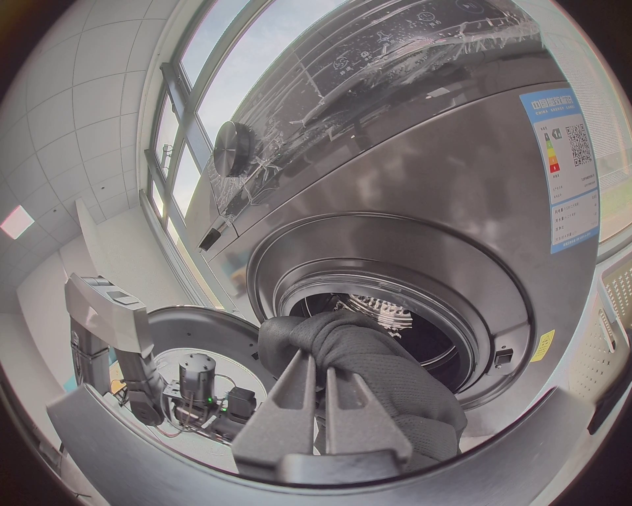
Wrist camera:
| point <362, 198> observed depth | 0.12 meters. |
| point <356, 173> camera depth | 0.12 meters. |
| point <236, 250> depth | 0.25 meters. |
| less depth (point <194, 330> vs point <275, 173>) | Point <275, 173>. |
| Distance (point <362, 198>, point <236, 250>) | 0.21 meters. |
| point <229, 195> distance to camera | 0.19 meters. |
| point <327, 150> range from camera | 0.11 meters. |
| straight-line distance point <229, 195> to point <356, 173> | 0.15 meters. |
